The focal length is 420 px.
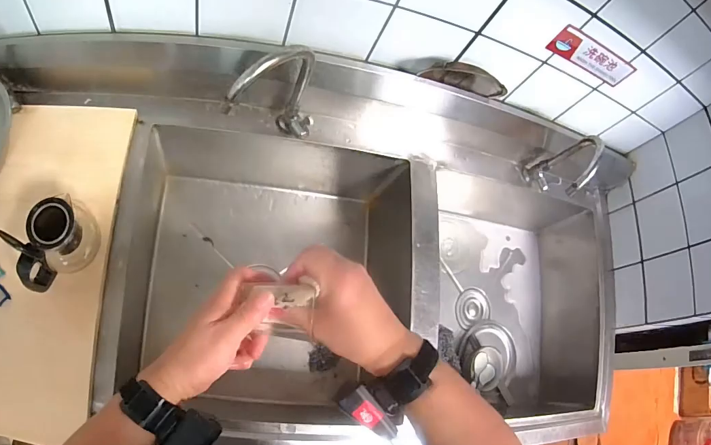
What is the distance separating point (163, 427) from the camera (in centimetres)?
31.6

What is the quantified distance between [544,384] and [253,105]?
39.79 inches

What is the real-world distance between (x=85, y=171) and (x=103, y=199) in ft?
0.216

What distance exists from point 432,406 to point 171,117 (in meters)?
0.642

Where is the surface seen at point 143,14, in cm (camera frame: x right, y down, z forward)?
(-33.8, -37.1, 58.7)

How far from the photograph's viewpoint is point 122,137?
63.1cm

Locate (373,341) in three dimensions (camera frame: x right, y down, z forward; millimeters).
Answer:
(18, 107, 371)

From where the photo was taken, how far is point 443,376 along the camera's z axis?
0.368 metres

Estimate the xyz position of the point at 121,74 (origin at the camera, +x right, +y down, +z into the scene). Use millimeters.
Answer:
(-432, -302, 679)

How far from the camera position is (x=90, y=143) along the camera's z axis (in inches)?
23.75

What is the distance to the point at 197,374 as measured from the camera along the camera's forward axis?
0.332m

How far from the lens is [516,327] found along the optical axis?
1.063m

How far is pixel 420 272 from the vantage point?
0.757 metres

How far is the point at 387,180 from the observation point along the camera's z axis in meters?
0.920

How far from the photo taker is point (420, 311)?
0.735 m
